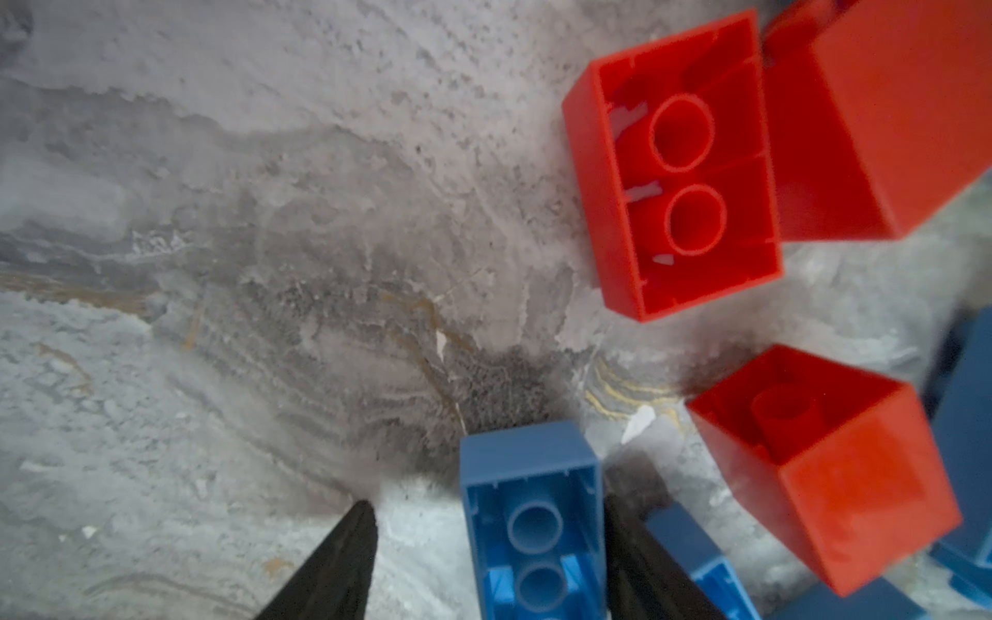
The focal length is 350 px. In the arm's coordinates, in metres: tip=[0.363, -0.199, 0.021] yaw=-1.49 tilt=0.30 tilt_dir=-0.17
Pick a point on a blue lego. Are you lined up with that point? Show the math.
Blue lego: pixel (532, 470)
Going straight down, the gripper lands at: (482, 521)
Gap right in the image ~ 0.010 m
Gap up in the image ~ 0.022 m
Image right, in the arm's axes = (cos(yaw), sin(yaw)) = (cos(-1.49), sin(-1.49)) = (0.081, -0.997)
Image up, in the arm's axes = (-sin(yaw), cos(yaw)) = (0.997, 0.081)
Move = gap right * image right + gap up * image up = 0.010 * (0.081, -0.997) + 0.022 * (0.997, 0.081) = (0.023, -0.008) m
Goal = tip + move = (0.363, -0.199) + (0.023, -0.008) = (0.386, -0.207) m
Distance to move = sqrt(0.023**2 + (-0.008)**2) = 0.024 m
Lined up (within 0.02 m)? 0.024 >= 0.02, so no
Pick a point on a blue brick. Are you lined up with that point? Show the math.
Blue brick: pixel (876, 601)
Going straight down, the gripper lands at: (482, 521)
Gap right in the image ~ 0.124 m
Gap up in the image ~ -0.034 m
Image right, in the arm's axes = (cos(yaw), sin(yaw)) = (cos(-1.49), sin(-1.49)) = (0.081, -0.997)
Image up, in the arm's axes = (-sin(yaw), cos(yaw)) = (0.997, 0.081)
Move = gap right * image right + gap up * image up = 0.124 * (0.081, -0.997) + (-0.034) * (0.997, 0.081) = (-0.024, -0.126) m
Goal = tip + move = (0.363, -0.199) + (-0.024, -0.126) = (0.339, -0.325) m
Distance to move = sqrt((-0.024)**2 + (-0.126)**2) = 0.128 m
Lined up (within 0.02 m)? 0.128 >= 0.02, so no
